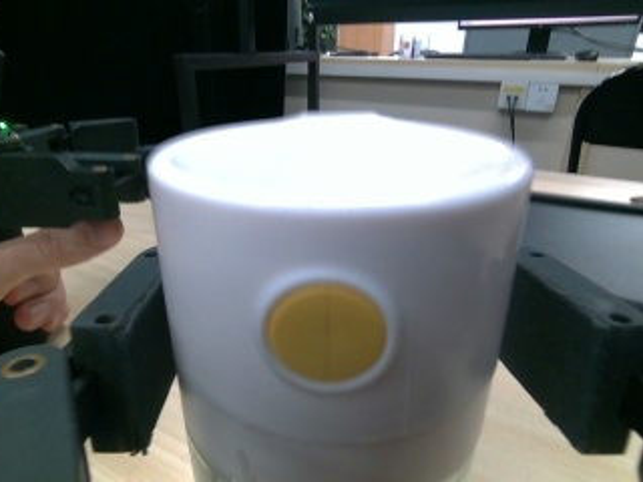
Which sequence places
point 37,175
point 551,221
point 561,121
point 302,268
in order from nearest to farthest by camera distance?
point 302,268
point 37,175
point 551,221
point 561,121

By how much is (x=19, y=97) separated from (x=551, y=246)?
1.368m

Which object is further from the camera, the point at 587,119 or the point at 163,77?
the point at 163,77

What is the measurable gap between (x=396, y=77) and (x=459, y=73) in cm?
22.5

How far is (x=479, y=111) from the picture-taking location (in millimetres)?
1572

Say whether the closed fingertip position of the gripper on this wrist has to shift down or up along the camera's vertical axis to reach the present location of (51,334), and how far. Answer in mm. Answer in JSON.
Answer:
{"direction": "down", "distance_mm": 47}

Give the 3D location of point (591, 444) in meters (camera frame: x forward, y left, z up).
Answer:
(0.074, -0.044, -0.034)

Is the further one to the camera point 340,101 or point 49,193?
point 340,101

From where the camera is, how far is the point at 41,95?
47.93 inches

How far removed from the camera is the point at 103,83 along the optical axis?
1.377m

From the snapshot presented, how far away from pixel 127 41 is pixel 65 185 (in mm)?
1518

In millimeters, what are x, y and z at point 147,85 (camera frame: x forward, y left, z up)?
(1523, 620, 555)

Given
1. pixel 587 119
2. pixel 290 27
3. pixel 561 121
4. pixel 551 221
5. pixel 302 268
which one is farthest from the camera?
pixel 290 27

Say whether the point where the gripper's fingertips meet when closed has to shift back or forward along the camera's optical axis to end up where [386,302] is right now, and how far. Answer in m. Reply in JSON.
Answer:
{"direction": "back", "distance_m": 0.057}

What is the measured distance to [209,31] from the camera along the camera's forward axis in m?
1.485

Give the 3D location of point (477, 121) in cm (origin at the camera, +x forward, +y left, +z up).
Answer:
(158.6, -55.3, 42.7)

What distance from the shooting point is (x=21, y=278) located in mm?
183

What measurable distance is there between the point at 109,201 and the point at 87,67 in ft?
4.661

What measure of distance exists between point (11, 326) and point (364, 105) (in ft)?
5.500

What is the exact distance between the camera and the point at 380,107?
5.662 feet

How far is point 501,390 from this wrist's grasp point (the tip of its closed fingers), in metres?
0.157

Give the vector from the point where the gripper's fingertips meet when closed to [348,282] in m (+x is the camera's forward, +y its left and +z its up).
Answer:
(-0.058, 0.000, 0.001)

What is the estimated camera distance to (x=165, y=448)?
7.41 inches

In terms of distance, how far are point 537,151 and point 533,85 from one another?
221mm

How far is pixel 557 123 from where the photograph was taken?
1475 millimetres

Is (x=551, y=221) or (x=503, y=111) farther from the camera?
(x=503, y=111)

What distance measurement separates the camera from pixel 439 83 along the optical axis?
1.596m
